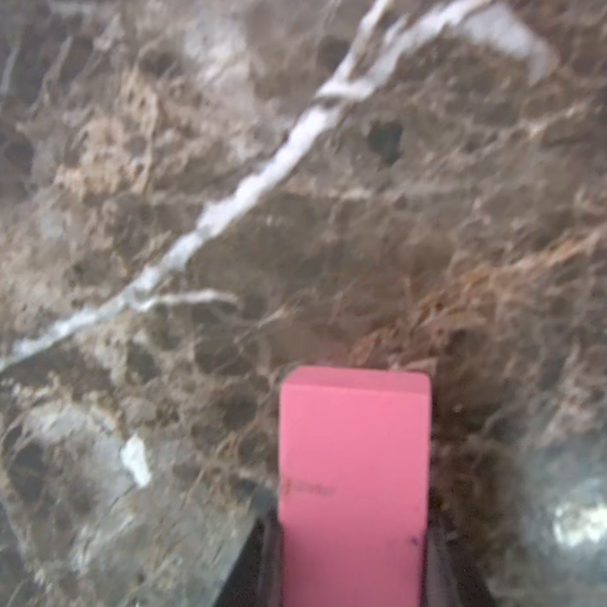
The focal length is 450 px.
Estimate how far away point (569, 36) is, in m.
0.088
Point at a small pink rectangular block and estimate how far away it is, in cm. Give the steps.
Position in the image: (351, 415)
Edge pixels: (281, 525), (425, 527)
Apparent size = √((425 - 281)² + (527 - 525)²) = 144 px
Actual size ≈ 2.7 cm
Distance from the camera = focal length × actual size / apparent size = 450 × 2.7 / 144 = 8.4 cm
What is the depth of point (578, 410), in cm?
9.2
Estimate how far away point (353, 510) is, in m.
0.081
